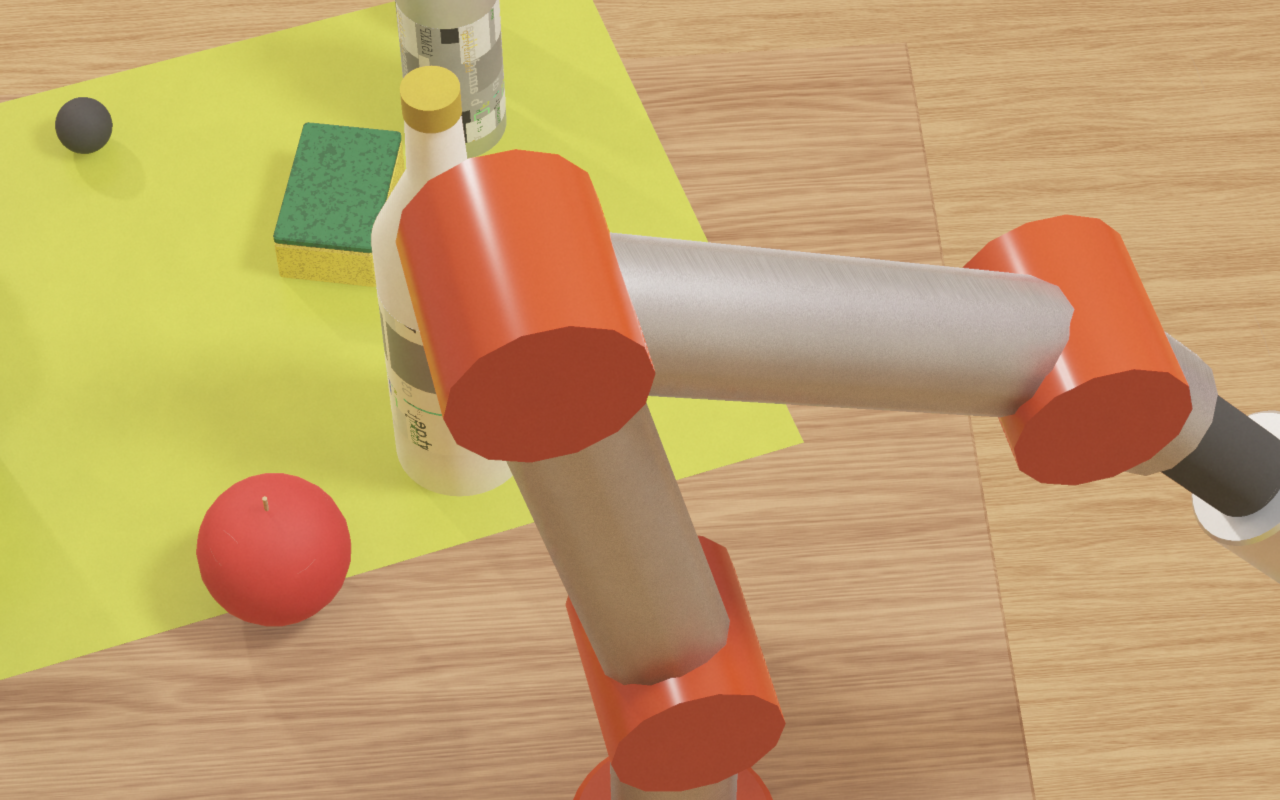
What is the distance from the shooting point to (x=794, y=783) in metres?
1.620

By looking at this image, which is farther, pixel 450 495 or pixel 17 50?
pixel 17 50

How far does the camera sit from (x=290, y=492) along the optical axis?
1.642 m

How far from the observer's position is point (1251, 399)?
289.5 cm

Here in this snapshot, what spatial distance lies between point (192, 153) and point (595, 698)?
605 mm

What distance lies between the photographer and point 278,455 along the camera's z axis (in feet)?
5.739

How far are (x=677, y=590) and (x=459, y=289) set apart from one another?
0.233 meters

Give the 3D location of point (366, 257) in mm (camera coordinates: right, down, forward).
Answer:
(-161, -84, 1798)

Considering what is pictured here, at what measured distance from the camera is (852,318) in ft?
4.125

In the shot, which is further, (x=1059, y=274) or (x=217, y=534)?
(x=217, y=534)

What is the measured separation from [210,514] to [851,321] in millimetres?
513

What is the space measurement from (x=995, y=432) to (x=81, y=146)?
122.8cm

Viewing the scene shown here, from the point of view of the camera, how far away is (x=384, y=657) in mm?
1668

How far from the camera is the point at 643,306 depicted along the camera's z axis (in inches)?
46.88

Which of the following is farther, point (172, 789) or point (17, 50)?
point (17, 50)

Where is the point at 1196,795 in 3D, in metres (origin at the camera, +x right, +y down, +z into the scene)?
(0.482, 0.343, 2.642)

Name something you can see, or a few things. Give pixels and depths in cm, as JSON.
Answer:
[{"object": "sponge", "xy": [336, 202], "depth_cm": 181.1}]

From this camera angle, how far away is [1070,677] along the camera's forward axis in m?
2.713
